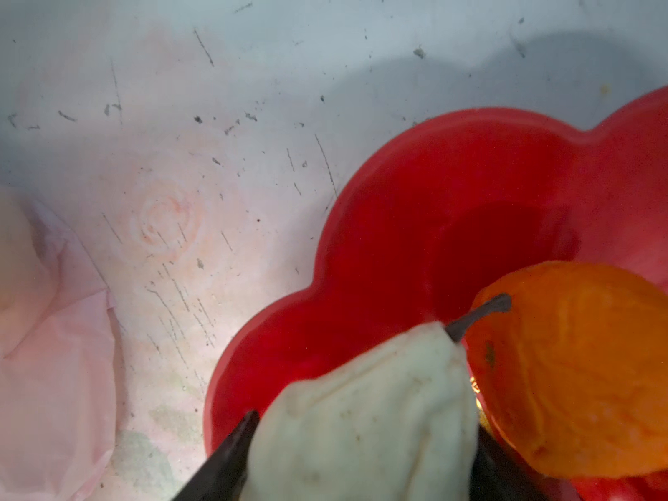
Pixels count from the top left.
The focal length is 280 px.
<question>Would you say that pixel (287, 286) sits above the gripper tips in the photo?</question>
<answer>yes</answer>
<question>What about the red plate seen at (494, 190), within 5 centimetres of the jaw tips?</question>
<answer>no</answer>
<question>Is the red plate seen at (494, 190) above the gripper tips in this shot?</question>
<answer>yes</answer>
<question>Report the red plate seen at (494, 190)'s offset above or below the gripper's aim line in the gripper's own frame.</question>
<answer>6.4 centimetres up</answer>
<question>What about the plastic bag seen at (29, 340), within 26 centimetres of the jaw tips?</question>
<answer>yes</answer>
